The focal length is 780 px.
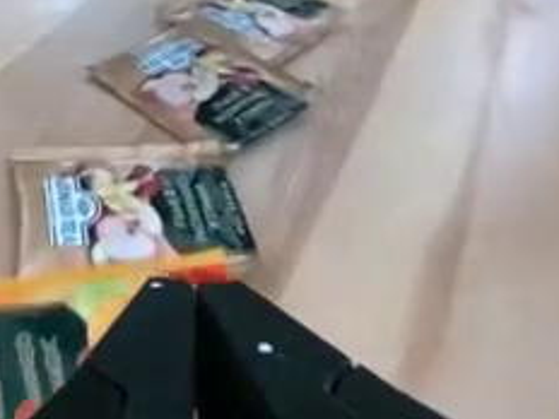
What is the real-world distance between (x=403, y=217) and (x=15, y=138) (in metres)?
0.14

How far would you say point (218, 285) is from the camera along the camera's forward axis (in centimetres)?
10.1

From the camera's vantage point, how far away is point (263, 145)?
301 mm

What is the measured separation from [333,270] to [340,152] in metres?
0.07

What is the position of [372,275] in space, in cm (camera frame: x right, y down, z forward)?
(2.8, 2.1, 26.4)

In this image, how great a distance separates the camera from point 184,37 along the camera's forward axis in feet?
1.13

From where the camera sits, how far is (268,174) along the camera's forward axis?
0.950 feet

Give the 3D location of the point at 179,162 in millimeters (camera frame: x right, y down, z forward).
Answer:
(-36, -17, 279)

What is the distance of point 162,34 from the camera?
0.34m

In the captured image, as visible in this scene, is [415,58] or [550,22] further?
[550,22]

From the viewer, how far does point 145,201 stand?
0.26 m

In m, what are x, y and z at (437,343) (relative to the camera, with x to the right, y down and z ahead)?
(0.045, 0.039, 0.249)

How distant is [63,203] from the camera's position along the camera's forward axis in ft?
0.81

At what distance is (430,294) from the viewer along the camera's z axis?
26.4 cm

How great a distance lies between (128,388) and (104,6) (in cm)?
31.7

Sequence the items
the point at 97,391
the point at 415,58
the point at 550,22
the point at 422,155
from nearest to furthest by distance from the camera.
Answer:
the point at 97,391, the point at 422,155, the point at 415,58, the point at 550,22

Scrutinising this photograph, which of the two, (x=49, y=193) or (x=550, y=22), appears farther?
(x=550, y=22)

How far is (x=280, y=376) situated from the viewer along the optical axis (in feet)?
0.25

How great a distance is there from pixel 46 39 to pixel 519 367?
21.9cm

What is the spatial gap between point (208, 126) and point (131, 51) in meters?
0.06

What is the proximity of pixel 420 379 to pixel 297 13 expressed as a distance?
0.678 feet

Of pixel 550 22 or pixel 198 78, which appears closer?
pixel 198 78

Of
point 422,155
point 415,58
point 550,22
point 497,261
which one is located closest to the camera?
point 497,261
